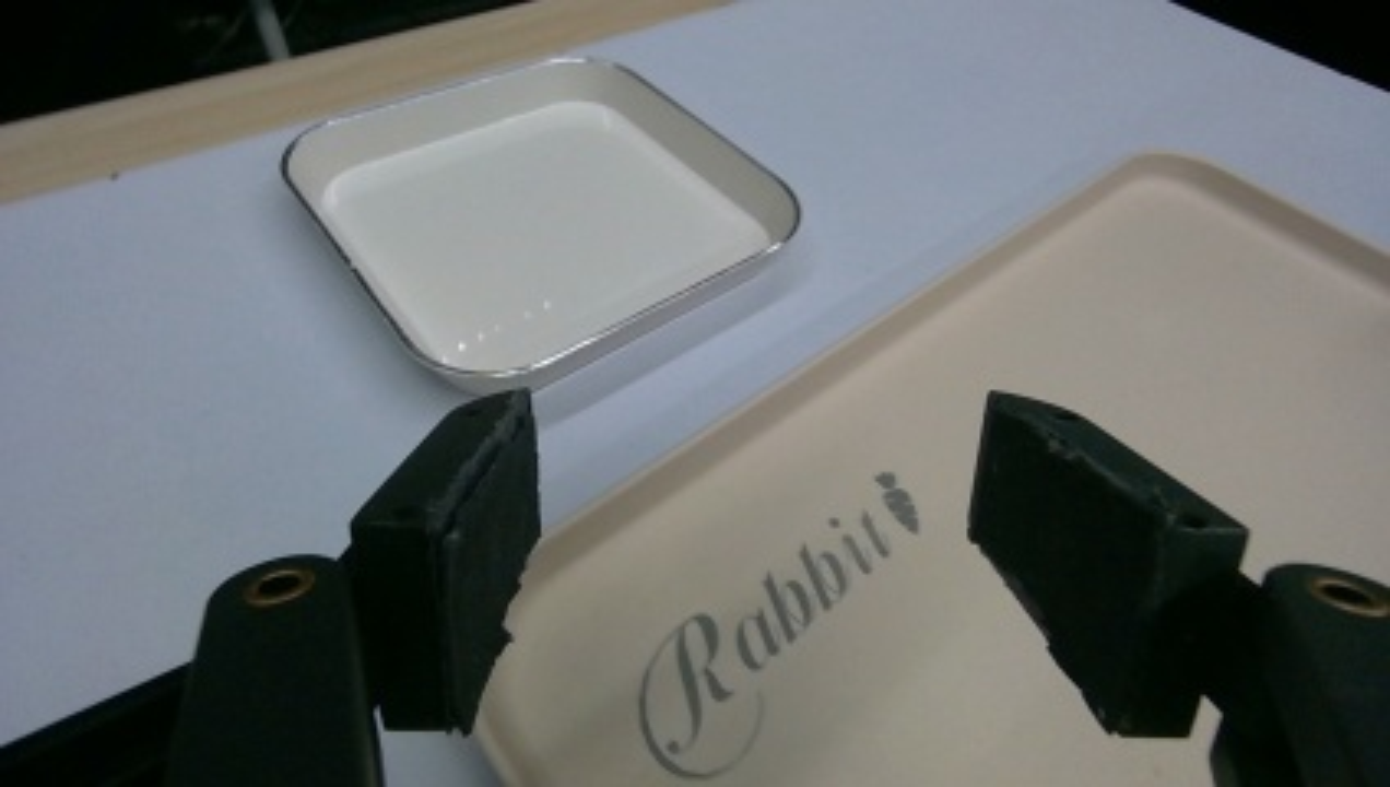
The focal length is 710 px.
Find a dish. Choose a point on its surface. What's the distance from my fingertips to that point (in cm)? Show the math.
Where the fingertips would meet: pixel (755, 441), depth ≈ 11.4 cm
Dish: pixel (542, 211), depth ≈ 28.7 cm
Forward = object depth - fingertip depth = 28.7 - 11.4 = 17.3 cm
Right of the fingertips ≈ -7.1 cm
Down from the fingertips ≈ -8.1 cm
Total distance = √(forward² + right² + down²) = √(17.3² + (-7.1)² + (-8.1)²) = 20.4 cm
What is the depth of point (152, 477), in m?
0.201
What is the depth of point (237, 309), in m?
0.241
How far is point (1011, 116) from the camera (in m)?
0.371
